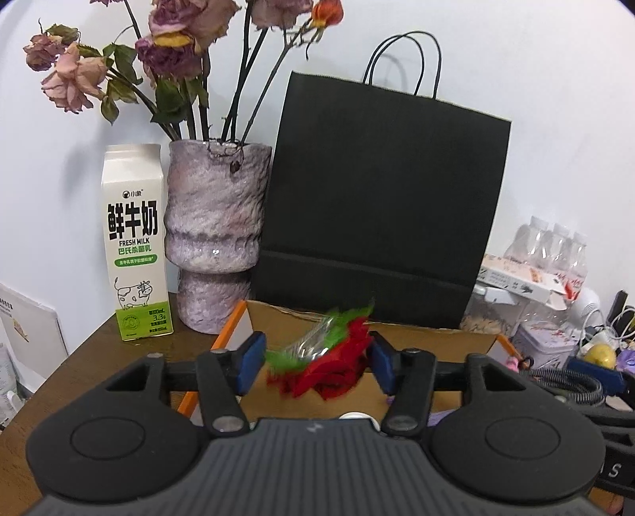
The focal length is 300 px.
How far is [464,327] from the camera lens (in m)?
0.350

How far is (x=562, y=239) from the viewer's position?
1.259 feet

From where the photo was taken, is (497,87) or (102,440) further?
(497,87)

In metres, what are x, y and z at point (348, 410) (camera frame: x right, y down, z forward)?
(0.034, 0.151, 0.279)

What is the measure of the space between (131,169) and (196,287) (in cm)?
16.2

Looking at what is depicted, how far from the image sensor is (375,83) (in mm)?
349

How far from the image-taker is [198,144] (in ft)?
0.876

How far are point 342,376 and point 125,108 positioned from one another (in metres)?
0.515

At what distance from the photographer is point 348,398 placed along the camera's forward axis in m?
0.296

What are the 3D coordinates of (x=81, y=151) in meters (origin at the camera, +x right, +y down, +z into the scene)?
(-0.436, -0.209, 0.391)

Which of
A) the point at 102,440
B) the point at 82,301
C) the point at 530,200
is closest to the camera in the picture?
the point at 102,440

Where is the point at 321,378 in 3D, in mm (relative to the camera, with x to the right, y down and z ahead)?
(2, 48, 119)

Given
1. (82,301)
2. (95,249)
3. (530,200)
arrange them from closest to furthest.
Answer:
(530,200), (95,249), (82,301)

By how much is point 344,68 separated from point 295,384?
39.5 cm

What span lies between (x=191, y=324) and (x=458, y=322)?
0.341m

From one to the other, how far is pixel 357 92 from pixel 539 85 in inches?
13.86

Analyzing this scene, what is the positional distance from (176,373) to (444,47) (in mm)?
485

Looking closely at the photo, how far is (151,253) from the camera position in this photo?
0.974 ft

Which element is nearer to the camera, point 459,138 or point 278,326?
point 459,138

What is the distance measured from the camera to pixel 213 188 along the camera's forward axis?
0.287 meters

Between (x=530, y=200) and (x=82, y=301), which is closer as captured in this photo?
(x=530, y=200)

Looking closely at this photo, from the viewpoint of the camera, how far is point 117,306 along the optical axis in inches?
11.44

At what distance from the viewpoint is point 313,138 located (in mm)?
284
